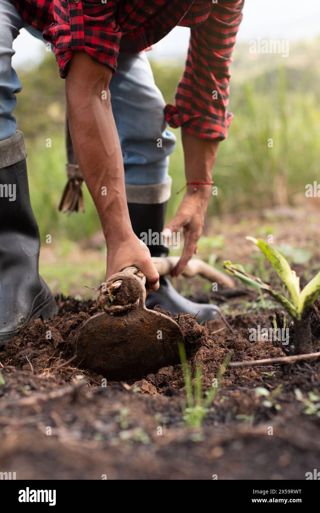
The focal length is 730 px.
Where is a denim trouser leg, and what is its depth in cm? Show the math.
Position in the image: (141, 130)
Opposite edges: (130, 54), (152, 202)
Size in the image = sqrt((152 - 130)^2 + (202 - 54)^2) = 150 px
Real size: about 33.0 cm
Depth = focal length * real size / size in the image = 730 * 33.0 / 150 = 160.6 cm
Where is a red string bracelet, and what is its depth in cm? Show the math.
Position in the image: (196, 185)
Opposite edges: (176, 192), (213, 181)
Size in the image = sqrt((213 - 176)^2 + (192 - 181)^2) = 39 px
Real size: about 8.4 cm
Depth = focal length * real size / size in the image = 730 * 8.4 / 39 = 157.2 cm
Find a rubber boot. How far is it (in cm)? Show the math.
Position in the image: (166, 288)
Opposite edges: (137, 203), (200, 323)
Size in the image = sqrt((200 - 137)^2 + (323 - 203)^2) = 136 px
Real size: about 30.3 cm
Depth = focal length * real size / size in the image = 730 * 30.3 / 136 = 162.6 cm
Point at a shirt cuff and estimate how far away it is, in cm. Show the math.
Position in the image: (198, 123)
Opposite edges: (164, 114), (227, 130)
Size in the image = sqrt((227 - 164)^2 + (130 - 114)^2) = 65 px
Real size: about 13.9 cm
Depth = focal length * real size / size in the image = 730 * 13.9 / 65 = 156.1 cm
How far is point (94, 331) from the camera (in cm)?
128.6
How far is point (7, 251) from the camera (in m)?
1.446
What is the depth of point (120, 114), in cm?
158.1
